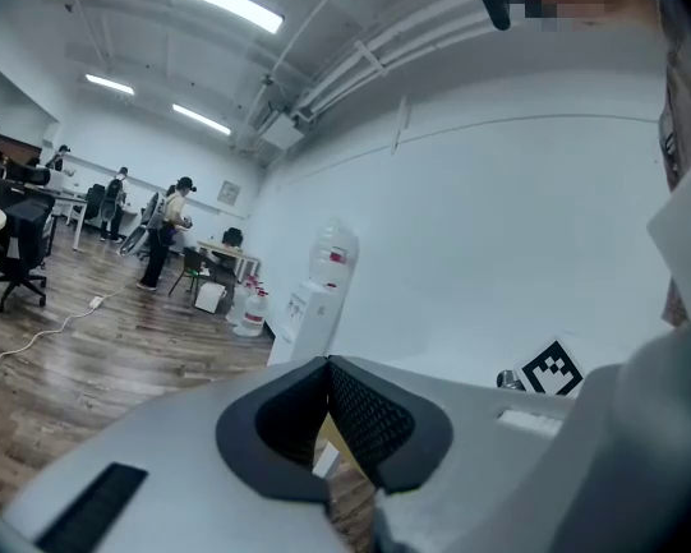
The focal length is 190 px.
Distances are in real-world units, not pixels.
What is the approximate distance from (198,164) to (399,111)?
4655 mm

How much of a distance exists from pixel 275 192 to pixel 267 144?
1400 millimetres

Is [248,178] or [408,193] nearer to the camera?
[408,193]

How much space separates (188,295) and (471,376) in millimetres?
3080

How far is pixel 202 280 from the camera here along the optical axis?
228.1 cm

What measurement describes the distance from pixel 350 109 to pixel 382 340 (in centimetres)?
285.0

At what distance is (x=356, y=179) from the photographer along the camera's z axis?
168.8 cm

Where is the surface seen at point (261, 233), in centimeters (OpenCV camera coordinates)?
(-162.3, -82.8, 346.5)

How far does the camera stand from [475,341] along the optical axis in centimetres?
80.9

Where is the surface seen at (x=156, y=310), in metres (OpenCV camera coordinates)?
(-1.952, 0.410, 1.496)

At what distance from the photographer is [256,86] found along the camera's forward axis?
216.0cm

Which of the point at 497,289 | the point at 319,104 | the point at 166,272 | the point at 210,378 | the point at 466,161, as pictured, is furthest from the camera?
the point at 166,272

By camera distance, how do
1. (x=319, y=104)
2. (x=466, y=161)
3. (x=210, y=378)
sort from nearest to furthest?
(x=466, y=161) < (x=210, y=378) < (x=319, y=104)

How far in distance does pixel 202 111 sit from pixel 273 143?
1.923 m

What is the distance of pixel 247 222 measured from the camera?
4.637 m

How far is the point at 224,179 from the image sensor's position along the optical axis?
394.9 centimetres

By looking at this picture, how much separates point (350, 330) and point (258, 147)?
4.535m

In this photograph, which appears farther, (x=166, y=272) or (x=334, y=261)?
(x=166, y=272)

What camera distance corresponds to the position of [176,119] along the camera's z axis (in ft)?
8.798

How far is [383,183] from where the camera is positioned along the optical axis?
4.698 feet

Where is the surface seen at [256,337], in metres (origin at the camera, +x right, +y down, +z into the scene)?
(-0.999, 0.713, 2.035)

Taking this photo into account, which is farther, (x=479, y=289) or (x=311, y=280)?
(x=311, y=280)

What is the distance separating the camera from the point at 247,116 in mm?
2460
